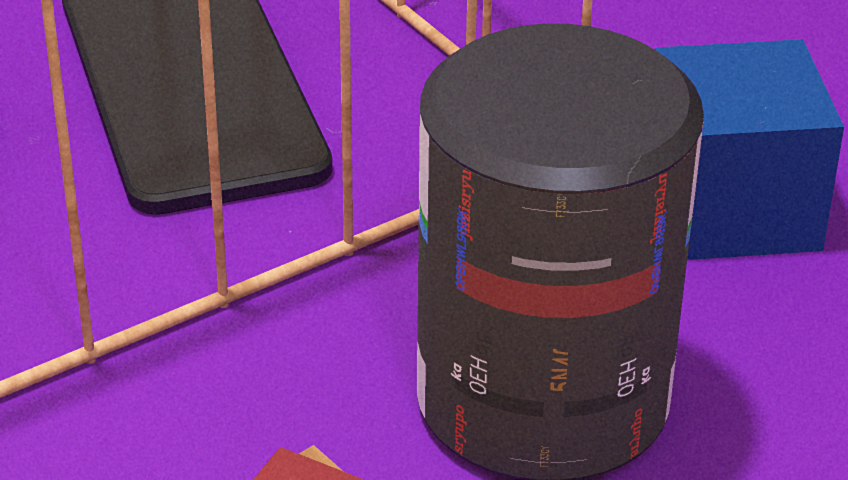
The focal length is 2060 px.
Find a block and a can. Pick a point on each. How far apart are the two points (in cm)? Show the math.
Block: at (761, 148), depth ~ 63.2 cm
Can: at (553, 247), depth ~ 52.2 cm
Offset across the image ~ 7.7 cm
Depth offset = 63.2 - 52.2 = 11.0 cm
Distance = sqrt(offset across the image**2 + depth offset**2) = sqrt(7.7**2 + 11.0**2) = 13.4 cm
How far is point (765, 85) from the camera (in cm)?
64.8
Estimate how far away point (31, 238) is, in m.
0.66
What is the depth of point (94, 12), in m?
0.75
